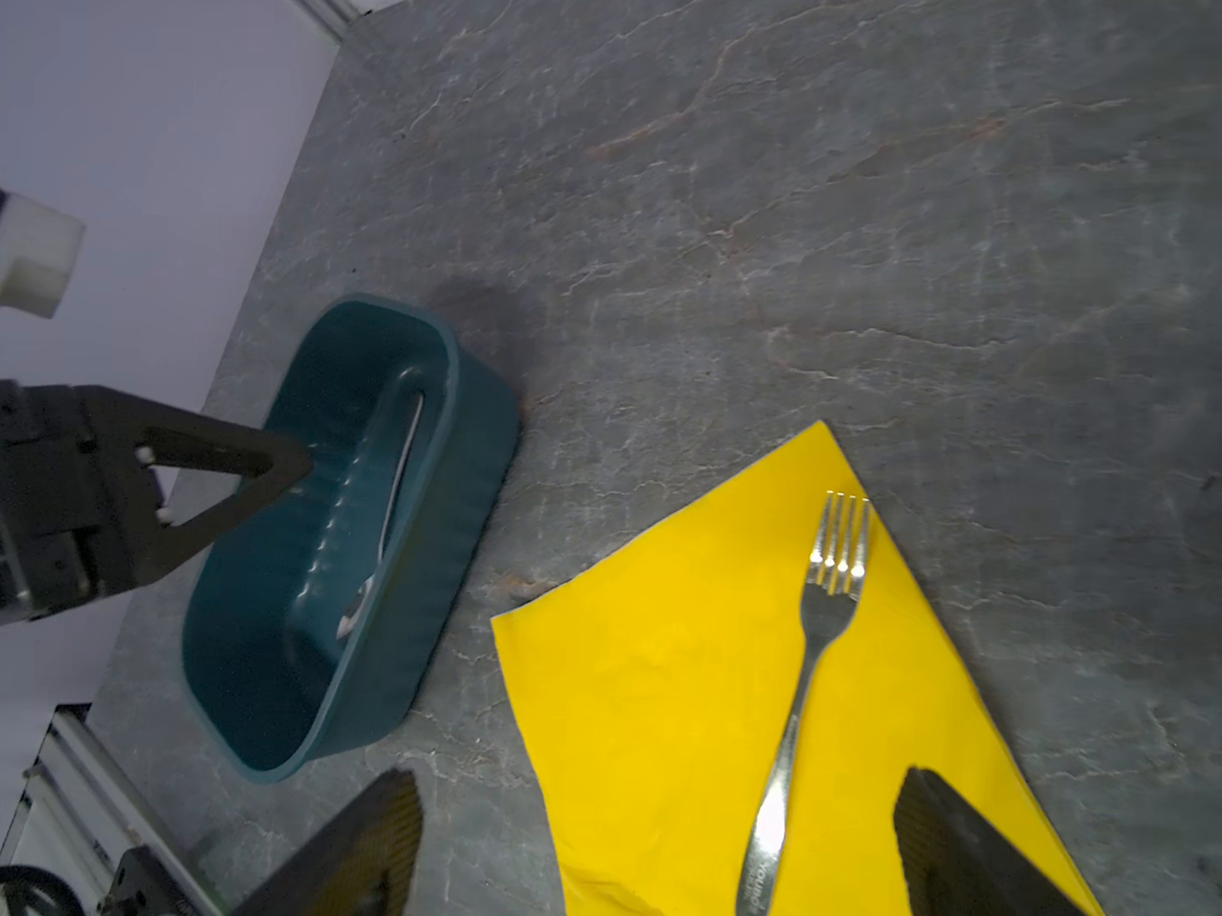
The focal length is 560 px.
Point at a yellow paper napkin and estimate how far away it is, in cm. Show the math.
Location: (655, 657)
Edges: (564, 896), (966, 672)
Span in the image = sqrt((966 - 564)^2 + (896 - 672)^2) = 460 px
Actual span: about 19.6 cm
Distance = focal length * actual span / span in the image = 560 * 19.6 / 460 = 23.9 cm
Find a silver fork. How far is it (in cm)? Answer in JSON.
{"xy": [833, 584], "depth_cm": 23.6}
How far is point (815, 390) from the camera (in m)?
0.26
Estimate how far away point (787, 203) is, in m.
0.29
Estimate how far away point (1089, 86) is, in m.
0.24
